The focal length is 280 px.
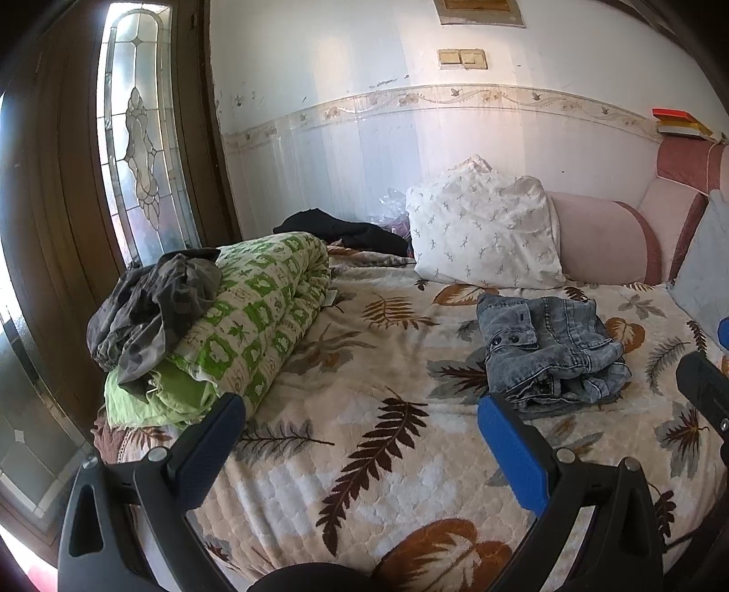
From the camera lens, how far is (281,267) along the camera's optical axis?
1.391 feet

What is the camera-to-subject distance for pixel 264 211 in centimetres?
116.9

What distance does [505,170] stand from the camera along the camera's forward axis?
2.558ft

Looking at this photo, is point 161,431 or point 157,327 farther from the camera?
point 161,431

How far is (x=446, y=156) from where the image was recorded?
82.8cm

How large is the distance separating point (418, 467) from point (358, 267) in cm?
55.0

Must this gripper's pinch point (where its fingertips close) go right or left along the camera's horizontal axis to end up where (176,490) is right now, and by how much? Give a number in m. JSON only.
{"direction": "left", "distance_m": 0.051}

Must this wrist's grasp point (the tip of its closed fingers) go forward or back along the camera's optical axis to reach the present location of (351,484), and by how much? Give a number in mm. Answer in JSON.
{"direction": "forward", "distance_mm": 118}

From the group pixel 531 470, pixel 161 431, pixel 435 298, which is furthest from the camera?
pixel 435 298

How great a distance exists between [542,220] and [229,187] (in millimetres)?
1191

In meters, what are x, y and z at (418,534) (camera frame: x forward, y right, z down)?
(0.194, 0.054, 0.202)

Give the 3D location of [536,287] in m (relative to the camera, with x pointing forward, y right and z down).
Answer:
(0.561, 0.413, -0.062)

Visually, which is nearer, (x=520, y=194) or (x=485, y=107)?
(x=520, y=194)

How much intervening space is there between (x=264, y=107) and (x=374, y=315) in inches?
41.43

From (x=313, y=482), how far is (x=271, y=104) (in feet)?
4.196

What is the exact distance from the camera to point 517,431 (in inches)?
3.02

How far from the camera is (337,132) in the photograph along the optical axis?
2.949ft

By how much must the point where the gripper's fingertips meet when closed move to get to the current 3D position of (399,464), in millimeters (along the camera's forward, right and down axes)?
(134, 43, 125)

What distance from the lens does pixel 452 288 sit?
2.007ft

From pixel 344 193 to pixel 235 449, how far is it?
96.5 cm

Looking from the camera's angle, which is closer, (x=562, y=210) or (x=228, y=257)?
(x=228, y=257)

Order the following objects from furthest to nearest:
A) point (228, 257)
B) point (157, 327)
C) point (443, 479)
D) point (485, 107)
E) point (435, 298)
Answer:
1. point (485, 107)
2. point (435, 298)
3. point (228, 257)
4. point (157, 327)
5. point (443, 479)

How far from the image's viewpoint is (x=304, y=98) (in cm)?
85.1

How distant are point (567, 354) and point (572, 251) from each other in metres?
0.485

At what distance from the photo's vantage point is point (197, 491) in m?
0.063

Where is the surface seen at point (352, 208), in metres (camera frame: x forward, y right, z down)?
(1.038, -0.029, -0.409)

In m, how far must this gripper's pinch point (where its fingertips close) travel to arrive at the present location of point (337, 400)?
0.217
